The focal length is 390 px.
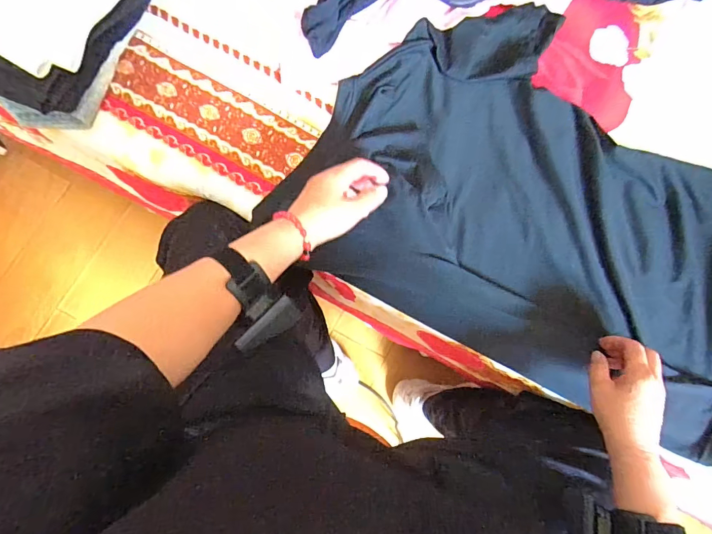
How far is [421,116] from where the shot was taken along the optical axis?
1.803 ft

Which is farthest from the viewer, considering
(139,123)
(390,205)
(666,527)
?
(139,123)

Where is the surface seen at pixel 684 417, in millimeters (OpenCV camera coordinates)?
(440, 201, 489)

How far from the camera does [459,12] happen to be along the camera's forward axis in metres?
0.590

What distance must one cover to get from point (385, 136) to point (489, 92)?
0.162 meters

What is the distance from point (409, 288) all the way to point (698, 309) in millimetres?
374

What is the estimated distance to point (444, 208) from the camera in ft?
1.717

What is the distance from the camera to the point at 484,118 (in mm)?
552

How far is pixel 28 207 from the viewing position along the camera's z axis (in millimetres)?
1061

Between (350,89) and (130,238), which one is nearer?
(350,89)

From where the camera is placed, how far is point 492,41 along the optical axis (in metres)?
0.562

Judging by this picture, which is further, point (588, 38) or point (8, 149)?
point (8, 149)

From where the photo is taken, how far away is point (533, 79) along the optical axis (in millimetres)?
570

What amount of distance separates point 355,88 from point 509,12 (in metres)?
0.259

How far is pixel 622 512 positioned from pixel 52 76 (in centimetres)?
75.5

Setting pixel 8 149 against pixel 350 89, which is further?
pixel 8 149

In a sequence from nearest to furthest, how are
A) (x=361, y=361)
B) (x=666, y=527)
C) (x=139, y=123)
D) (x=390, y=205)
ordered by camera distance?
(x=666, y=527) < (x=390, y=205) < (x=139, y=123) < (x=361, y=361)

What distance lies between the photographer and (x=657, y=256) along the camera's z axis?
50.7 centimetres

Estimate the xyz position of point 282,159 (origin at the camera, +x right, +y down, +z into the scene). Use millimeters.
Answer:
(-96, -142, 542)

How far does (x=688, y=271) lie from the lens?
1.625 ft

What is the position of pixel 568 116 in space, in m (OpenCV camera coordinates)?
(0.304, -0.212, 0.553)

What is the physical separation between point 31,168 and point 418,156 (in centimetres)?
103.5

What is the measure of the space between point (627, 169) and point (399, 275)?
0.351m
